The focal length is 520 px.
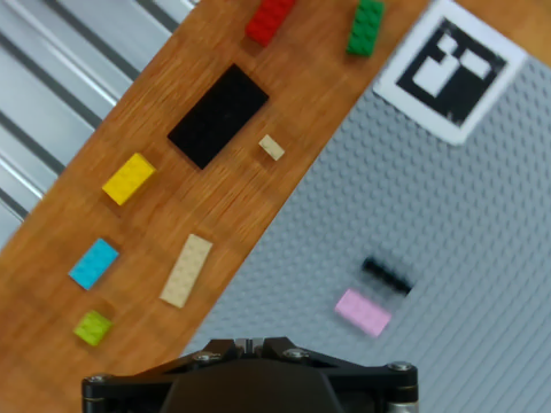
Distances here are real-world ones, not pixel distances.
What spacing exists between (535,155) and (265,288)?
196 mm

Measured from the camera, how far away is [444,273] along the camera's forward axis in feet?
1.12

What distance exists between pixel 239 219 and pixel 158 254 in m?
0.06

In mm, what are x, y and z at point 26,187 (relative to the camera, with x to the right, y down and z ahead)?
(-162, -12, 333)

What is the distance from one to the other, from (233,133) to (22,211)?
147 mm

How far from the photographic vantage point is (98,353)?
33.0cm

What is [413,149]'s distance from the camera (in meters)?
0.34

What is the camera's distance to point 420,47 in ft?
1.13

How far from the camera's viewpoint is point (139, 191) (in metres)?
0.34

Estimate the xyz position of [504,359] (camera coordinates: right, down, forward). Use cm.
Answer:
(14.8, 9.9, 34.1)

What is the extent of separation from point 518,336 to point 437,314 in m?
0.05

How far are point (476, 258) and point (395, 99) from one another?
0.12 m

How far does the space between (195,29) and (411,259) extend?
206mm

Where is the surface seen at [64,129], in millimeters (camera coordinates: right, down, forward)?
(-138, -51, 336)

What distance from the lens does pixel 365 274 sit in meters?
0.34

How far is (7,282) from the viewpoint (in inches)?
12.96

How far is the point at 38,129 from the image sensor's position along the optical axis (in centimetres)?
33.5

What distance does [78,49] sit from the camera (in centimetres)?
33.8
